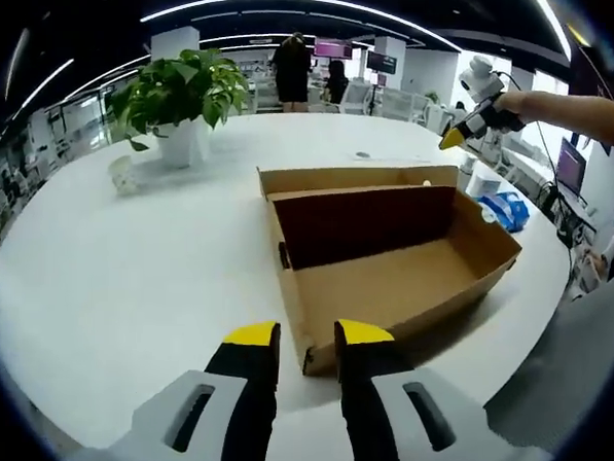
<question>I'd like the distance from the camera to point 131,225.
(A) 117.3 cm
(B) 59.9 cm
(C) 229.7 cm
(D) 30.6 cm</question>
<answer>D</answer>
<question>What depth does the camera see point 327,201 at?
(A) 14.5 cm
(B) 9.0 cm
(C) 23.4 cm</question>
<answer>C</answer>
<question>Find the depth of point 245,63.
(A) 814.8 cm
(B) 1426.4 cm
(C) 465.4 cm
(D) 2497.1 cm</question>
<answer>C</answer>
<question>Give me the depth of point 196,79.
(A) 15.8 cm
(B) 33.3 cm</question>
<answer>B</answer>
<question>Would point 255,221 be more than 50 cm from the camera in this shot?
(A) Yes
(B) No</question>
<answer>B</answer>
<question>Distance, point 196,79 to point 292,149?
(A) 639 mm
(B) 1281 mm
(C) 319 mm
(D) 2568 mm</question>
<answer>C</answer>
